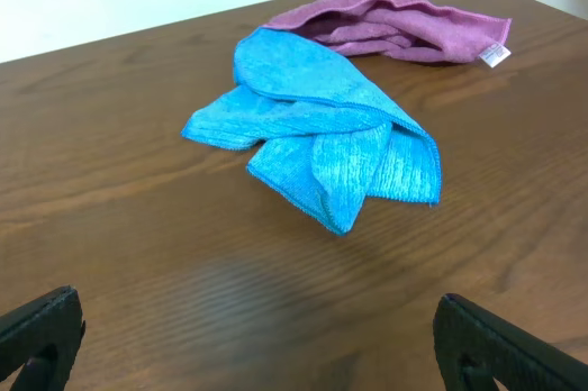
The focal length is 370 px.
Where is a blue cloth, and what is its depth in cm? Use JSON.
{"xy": [346, 151], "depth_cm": 29.0}
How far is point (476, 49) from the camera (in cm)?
38.4
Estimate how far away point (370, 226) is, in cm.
26.7
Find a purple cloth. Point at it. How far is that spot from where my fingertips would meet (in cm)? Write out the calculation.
Where the fingertips would meet: pixel (254, 320), depth ≈ 9.5 cm
Purple cloth: pixel (395, 25), depth ≈ 40.0 cm
Forward = object depth - fingertip depth = 40.0 - 9.5 = 30.5 cm
Right of the fingertips ≈ 15.4 cm
Down from the fingertips ≈ -21.3 cm
Total distance = sqrt(forward^2 + right^2 + down^2) = sqrt(30.5^2 + 15.4^2 + (-21.3)^2) = 40.3 cm
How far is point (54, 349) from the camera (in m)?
0.08
